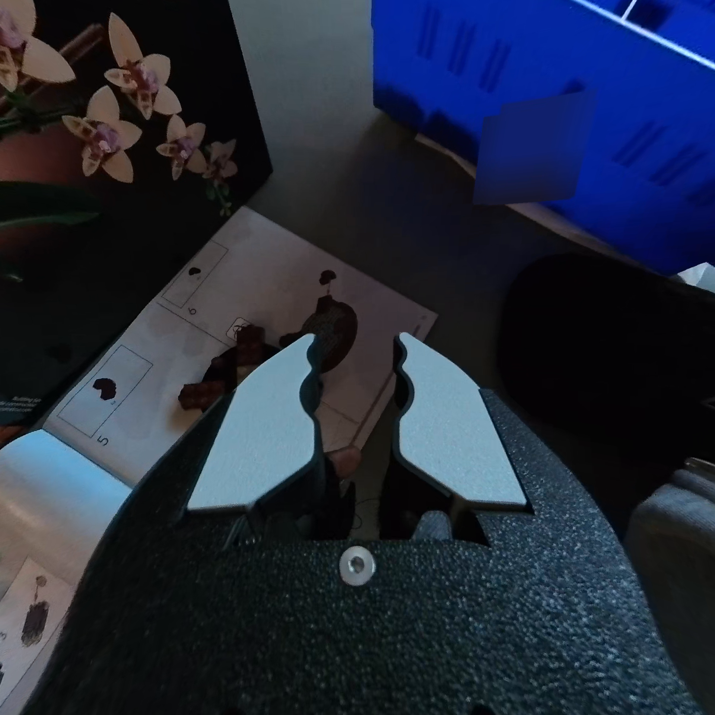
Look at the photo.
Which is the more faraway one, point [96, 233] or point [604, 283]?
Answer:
Looks like point [604, 283].
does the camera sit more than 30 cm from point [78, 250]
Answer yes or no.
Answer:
no
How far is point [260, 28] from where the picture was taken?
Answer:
Around 27.3 cm.
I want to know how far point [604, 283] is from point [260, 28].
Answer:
My estimate is 36.6 cm.
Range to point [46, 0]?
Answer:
The depth is 9.7 cm.
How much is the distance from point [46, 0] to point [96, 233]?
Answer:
Roughly 8.2 cm.
